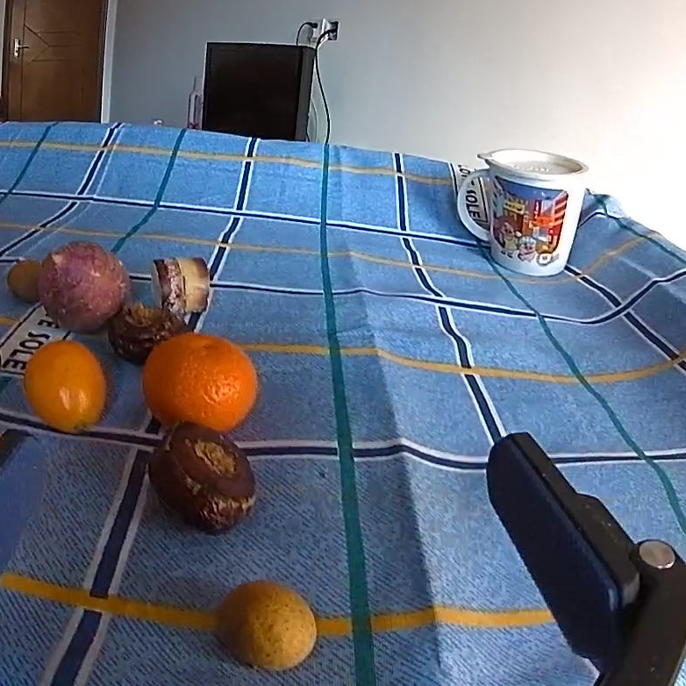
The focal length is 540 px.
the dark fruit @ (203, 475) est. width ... 3.6cm.
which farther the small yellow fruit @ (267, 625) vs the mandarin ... The mandarin.
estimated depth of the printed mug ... 41.2cm.
